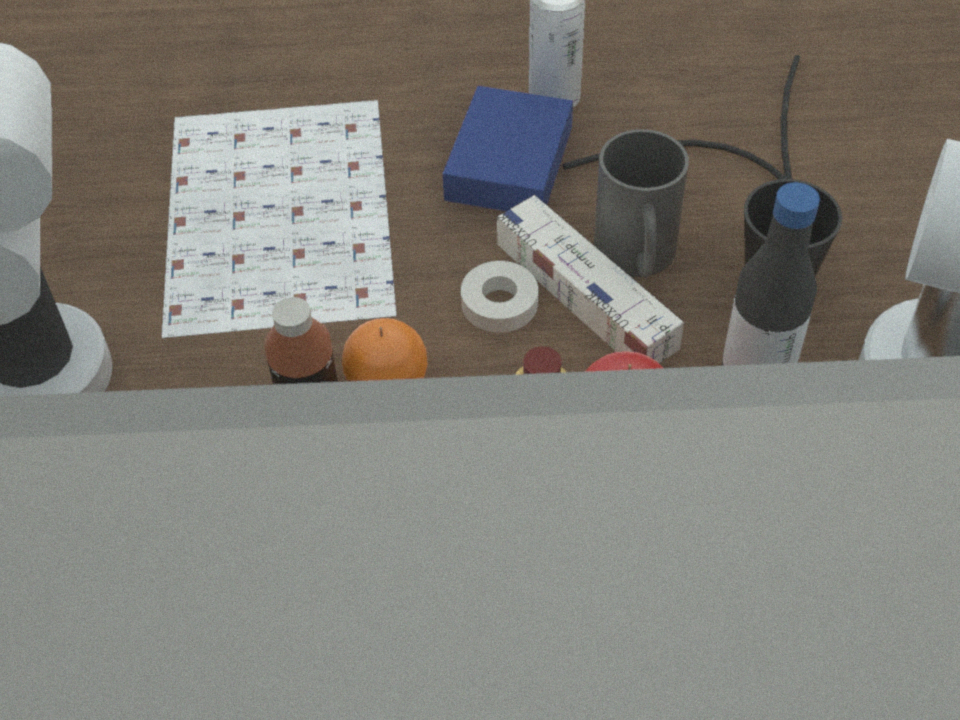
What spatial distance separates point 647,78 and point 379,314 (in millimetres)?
419

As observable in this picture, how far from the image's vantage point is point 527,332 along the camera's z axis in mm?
1170

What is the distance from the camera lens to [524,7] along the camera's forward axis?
1463 mm

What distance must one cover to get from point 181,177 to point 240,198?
0.069 m

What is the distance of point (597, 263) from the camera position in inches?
46.00

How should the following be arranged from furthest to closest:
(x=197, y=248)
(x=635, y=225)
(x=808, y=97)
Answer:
(x=808, y=97), (x=197, y=248), (x=635, y=225)

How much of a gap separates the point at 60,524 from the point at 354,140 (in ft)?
2.773

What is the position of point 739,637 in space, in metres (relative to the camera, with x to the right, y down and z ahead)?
(0.127, 0.136, 0.642)

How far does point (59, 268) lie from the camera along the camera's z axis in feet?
4.035

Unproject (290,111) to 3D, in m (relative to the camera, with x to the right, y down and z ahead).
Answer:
(-0.197, -0.258, 1.361)

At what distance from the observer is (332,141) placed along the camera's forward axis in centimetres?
133.1

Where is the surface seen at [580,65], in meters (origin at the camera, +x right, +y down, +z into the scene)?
(0.101, -0.296, 1.318)

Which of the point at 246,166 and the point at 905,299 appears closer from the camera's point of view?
the point at 905,299

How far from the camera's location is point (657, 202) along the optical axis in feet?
3.723

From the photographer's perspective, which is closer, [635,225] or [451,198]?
[635,225]

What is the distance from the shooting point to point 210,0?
1482mm

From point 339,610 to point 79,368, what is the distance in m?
0.584

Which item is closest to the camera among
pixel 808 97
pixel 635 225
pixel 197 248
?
pixel 635 225

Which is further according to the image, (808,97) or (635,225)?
(808,97)

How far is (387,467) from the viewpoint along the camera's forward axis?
515 millimetres

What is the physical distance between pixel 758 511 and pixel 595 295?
606 mm

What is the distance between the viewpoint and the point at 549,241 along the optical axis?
1186 mm

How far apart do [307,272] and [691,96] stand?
0.449m
